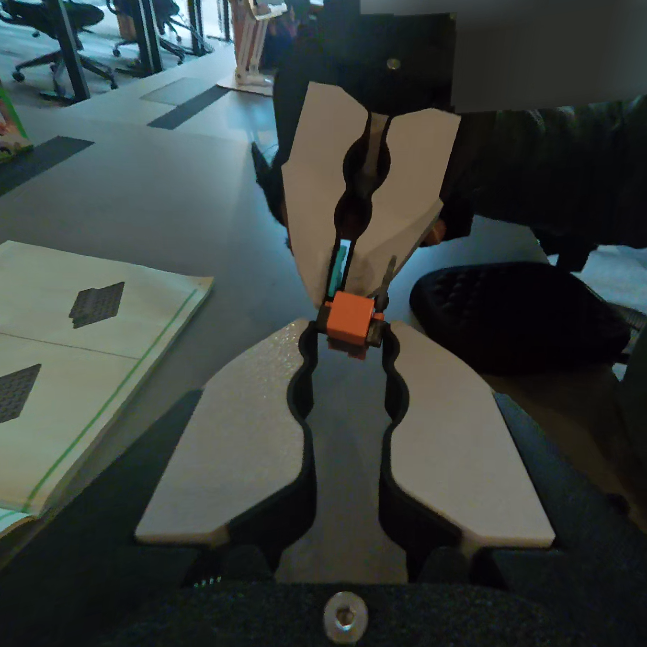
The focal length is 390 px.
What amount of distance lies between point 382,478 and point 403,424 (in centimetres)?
1.4

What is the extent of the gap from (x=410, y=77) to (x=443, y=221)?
0.194 feet

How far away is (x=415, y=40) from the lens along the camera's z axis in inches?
6.59

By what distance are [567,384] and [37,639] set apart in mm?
321

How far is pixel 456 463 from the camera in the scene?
0.234 feet

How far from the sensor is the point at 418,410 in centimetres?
8.6

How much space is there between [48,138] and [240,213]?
30.1 centimetres

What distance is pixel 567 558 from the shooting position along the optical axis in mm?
54

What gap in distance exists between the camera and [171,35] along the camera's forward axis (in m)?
4.488

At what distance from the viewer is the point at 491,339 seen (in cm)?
28.2

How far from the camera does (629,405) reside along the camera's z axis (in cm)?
24.6

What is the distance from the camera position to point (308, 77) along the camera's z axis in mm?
166

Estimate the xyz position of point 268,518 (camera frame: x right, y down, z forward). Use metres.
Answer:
(-0.009, 0.034, 0.065)

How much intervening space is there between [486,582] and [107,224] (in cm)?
42.5

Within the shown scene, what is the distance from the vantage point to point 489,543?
0.057m

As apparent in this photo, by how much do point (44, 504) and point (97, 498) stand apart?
0.158m

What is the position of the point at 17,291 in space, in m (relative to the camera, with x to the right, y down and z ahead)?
(-0.219, -0.020, 0.303)

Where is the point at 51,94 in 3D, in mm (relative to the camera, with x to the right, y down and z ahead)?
(-1847, -1549, 2970)
